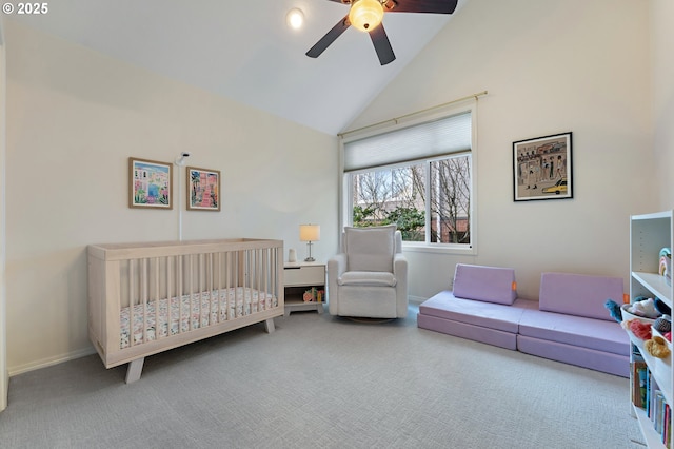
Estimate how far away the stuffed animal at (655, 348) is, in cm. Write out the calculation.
Edges: (644, 347), (668, 347)
Actual size ~ 9.5 cm
Size in the image = 668 - 644 = 24 px
Focal length ~ 280 px
Distance from the camera = focal length * actual size / size in the image = 280 * 9.5 / 24 = 110.8 cm
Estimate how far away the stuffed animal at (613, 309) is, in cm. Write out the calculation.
Edges: (608, 299), (621, 322)
Actual size ~ 15.0 cm
Size in the image = sqrt((621 - 608)**2 + (322 - 299)**2) = 26 px
Distance from the camera = focal length * actual size / size in the image = 280 * 15.0 / 26 = 161.5 cm
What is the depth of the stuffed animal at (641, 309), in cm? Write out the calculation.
Edges: (627, 309), (657, 309)
Actual size ~ 14.9 cm
Size in the image = 657 - 627 = 30 px
Distance from the camera = focal length * actual size / size in the image = 280 * 14.9 / 30 = 139.1 cm
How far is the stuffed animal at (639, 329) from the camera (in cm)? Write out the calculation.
Edges: (626, 325), (651, 333)
Actual size ~ 12.2 cm
Size in the image = sqrt((651 - 626)**2 + (333 - 325)**2) = 26 px
Distance from the camera = focal length * actual size / size in the image = 280 * 12.2 / 26 = 131.4 cm
